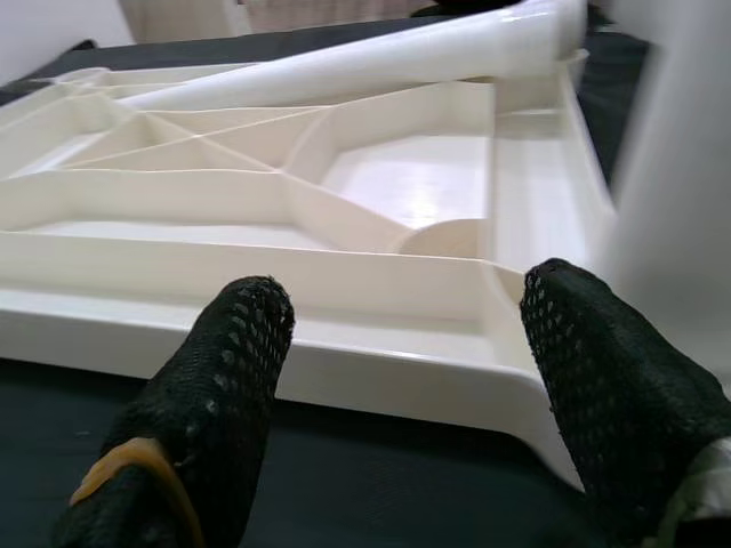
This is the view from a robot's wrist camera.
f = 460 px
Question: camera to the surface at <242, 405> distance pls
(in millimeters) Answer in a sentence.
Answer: Seen from the camera, the surface at <242, 405> lies at a depth of 68mm.

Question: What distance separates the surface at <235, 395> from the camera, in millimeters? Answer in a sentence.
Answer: The camera sees the surface at <235, 395> at a depth of 66mm.

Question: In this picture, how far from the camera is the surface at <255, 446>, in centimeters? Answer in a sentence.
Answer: The surface at <255, 446> has a depth from the camera of 7.1cm.

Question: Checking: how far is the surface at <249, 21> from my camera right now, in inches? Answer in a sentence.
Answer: Looking through the camera, the surface at <249, 21> is about 36.7in away.

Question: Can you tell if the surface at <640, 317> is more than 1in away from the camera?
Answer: yes

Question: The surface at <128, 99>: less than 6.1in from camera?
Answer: no

